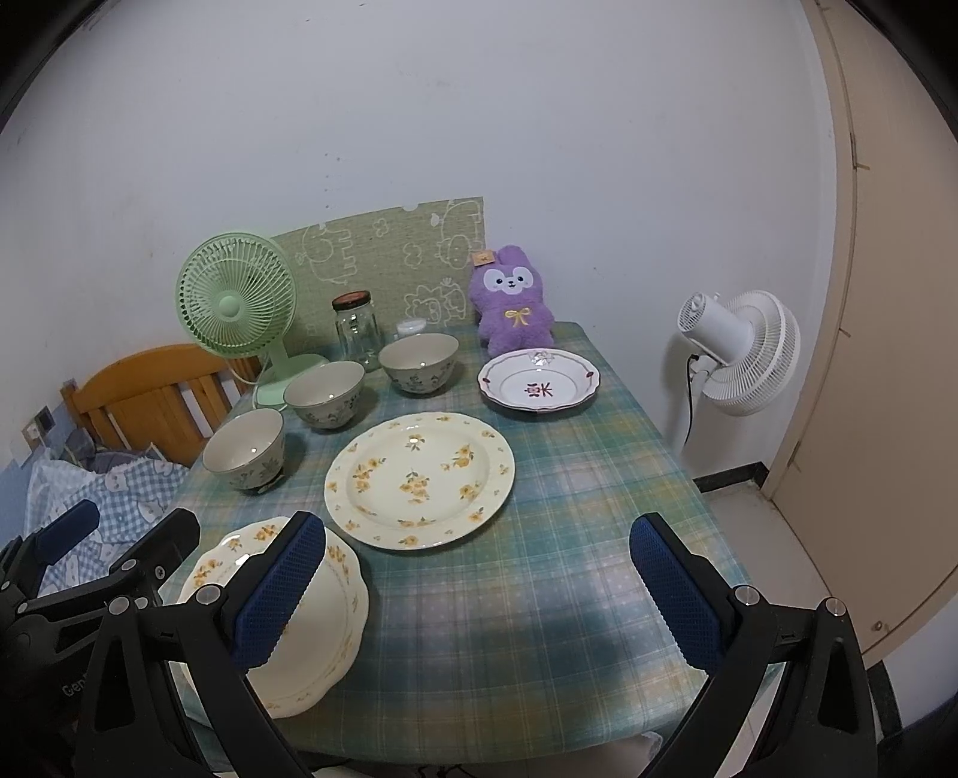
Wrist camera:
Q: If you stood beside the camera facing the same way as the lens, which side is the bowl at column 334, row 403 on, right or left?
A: left
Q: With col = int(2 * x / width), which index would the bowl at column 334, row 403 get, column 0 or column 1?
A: column 0
